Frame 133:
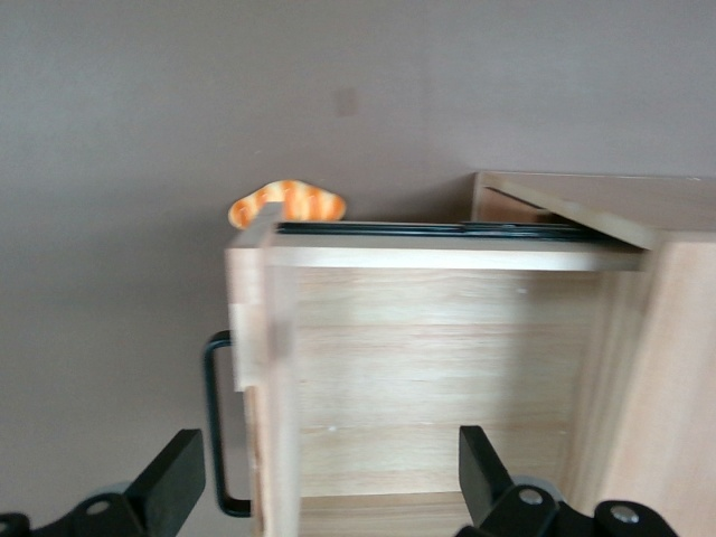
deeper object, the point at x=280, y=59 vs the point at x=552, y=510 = point at x=280, y=59
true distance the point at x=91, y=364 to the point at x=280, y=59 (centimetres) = 47
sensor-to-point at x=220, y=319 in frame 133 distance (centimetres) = 58
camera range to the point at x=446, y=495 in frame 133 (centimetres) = 44
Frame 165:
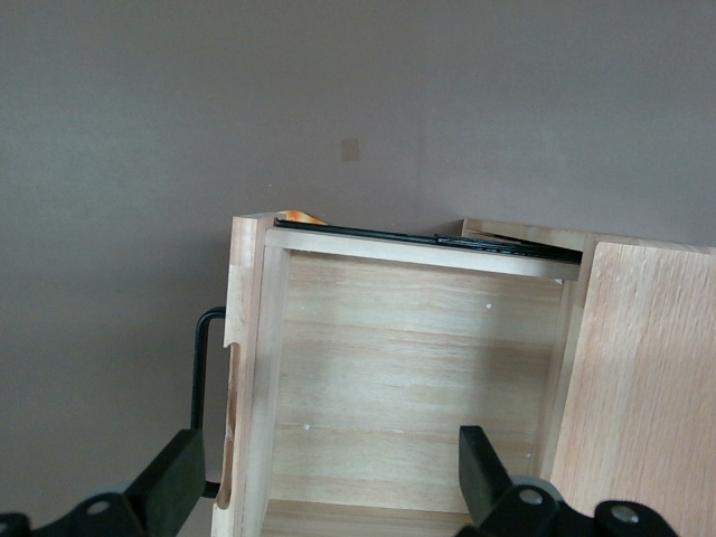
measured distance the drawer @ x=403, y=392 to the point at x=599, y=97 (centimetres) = 49
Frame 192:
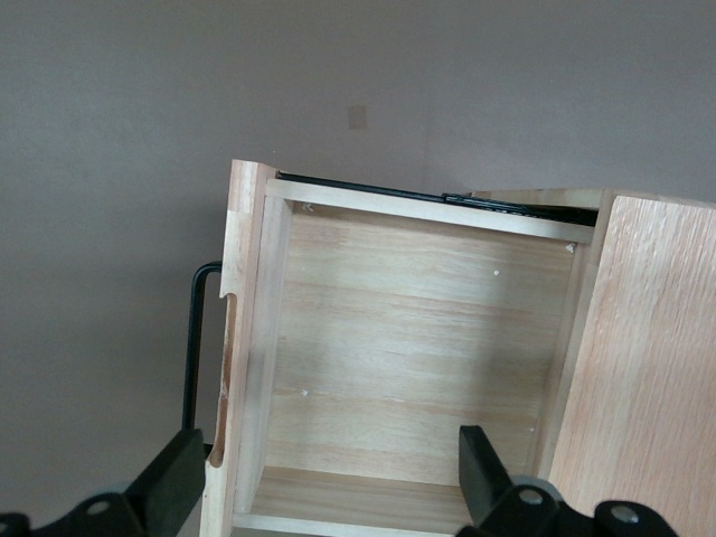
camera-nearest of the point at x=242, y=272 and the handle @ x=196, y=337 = point at x=242, y=272
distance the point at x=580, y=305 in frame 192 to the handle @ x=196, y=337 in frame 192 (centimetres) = 29
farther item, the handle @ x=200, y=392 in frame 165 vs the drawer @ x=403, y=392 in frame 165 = drawer
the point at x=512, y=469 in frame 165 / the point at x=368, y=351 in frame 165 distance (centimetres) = 19
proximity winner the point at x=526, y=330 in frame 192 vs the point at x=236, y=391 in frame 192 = point at x=236, y=391 in frame 192
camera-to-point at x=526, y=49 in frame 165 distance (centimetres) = 58
